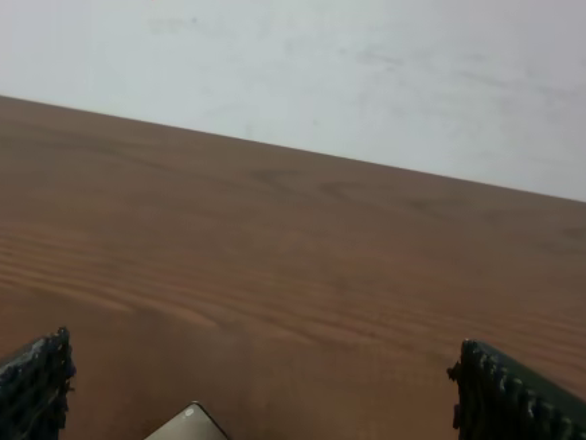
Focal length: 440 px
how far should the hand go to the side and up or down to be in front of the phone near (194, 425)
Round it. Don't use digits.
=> Left four centimetres, down fourteen centimetres
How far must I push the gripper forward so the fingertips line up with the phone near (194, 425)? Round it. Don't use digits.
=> Nine centimetres
